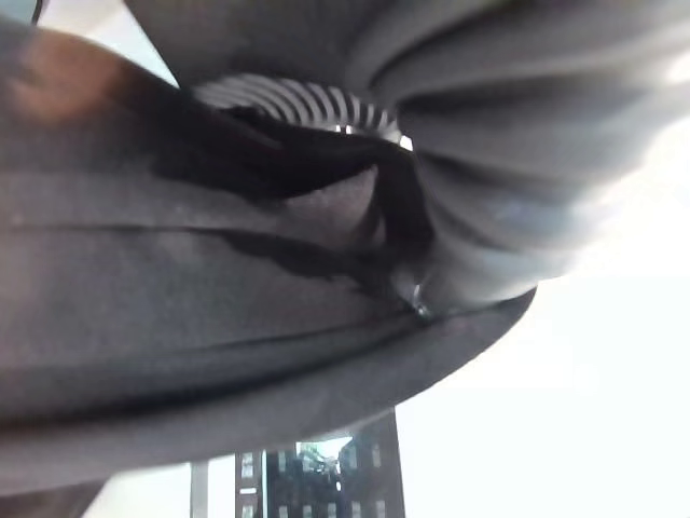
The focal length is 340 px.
The spot at [285, 427] has a depth from the camera of 66 millimeters.
Measured from the camera, the farther of the spot at [468, 344] and the spot at [273, 29] is the spot at [468, 344].
The spot at [167, 45] and the spot at [468, 344] are 88 millimeters apart.
From where the picture was taken, the spot at [167, 45] is about 64 millimeters away.
Along the camera's viewing axis, the spot at [41, 198] is 80 millimeters out.
The actual distance between the spot at [66, 57] and the spot at [41, 198] is close to 33 millimeters.
Taking depth into account, the spot at [285, 427] and the spot at [281, 50] are 71 millimeters apart.
In camera coordinates, the spot at [281, 50] has a depth of 61 millimeters.
